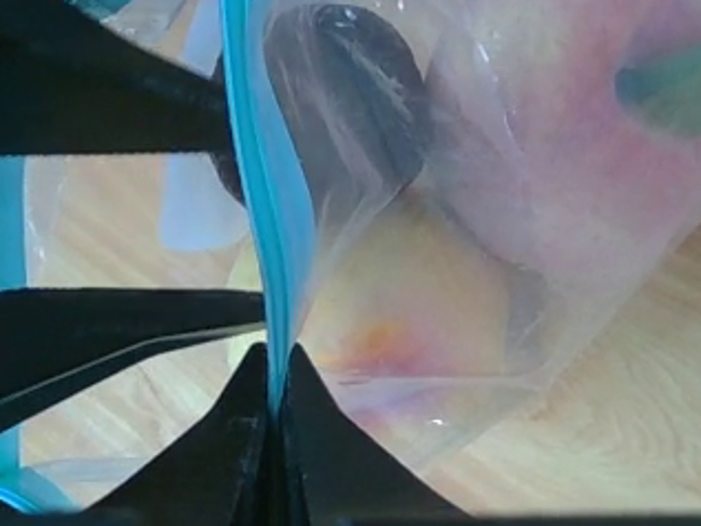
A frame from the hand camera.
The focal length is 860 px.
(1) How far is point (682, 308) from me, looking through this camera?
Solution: 0.249 m
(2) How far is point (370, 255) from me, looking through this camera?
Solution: 0.213 m
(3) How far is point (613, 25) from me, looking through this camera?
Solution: 0.221 m
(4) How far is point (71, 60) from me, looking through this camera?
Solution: 0.120 m
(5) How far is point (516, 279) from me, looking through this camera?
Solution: 0.218 m
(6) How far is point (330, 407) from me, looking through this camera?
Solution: 0.110 m
